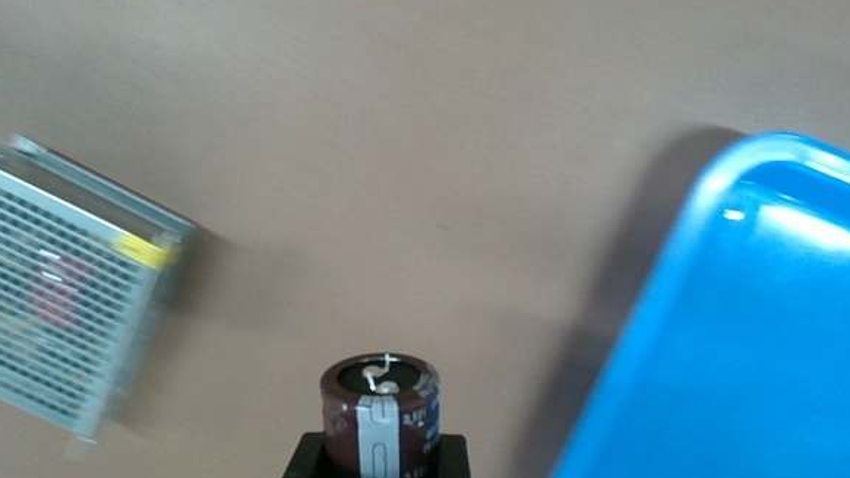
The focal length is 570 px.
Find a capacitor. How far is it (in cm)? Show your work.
Position in the image: (378, 396)
Edge pixels: (329, 457), (436, 457)
Size in the image = 436 - 329 = 107 px
Physical size ≈ 2.8 cm
Distance from the camera = focal length * physical size / size in the image = 570 * 2.8 / 107 = 14.9 cm
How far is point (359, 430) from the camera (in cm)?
14.1
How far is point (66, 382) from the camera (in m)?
0.274
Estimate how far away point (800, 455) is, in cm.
31.4
